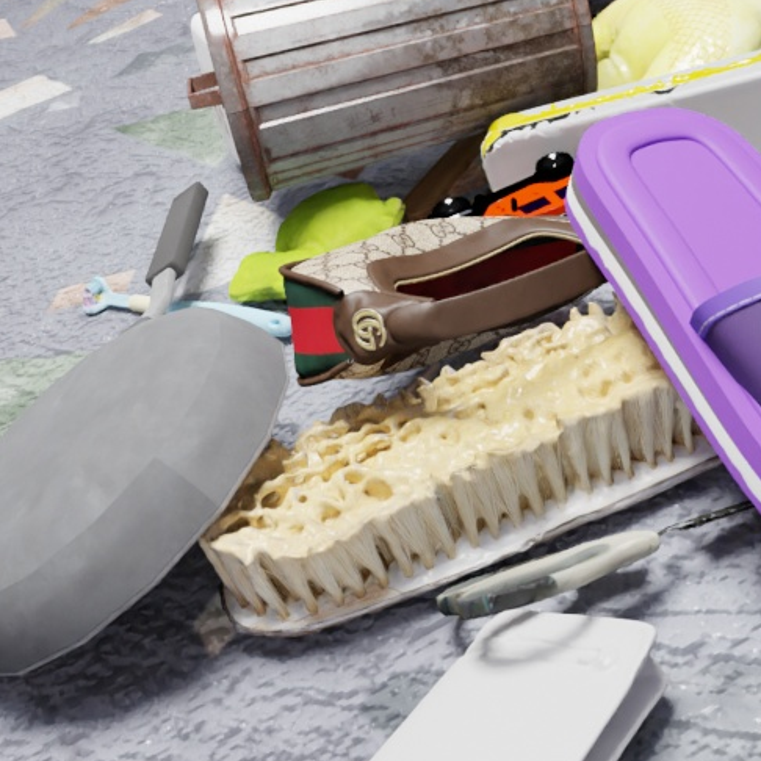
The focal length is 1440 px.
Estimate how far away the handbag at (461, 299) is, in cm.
62.0
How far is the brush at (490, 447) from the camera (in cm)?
58.2
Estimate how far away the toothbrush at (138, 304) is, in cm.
77.5
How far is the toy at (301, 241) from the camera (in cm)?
78.2
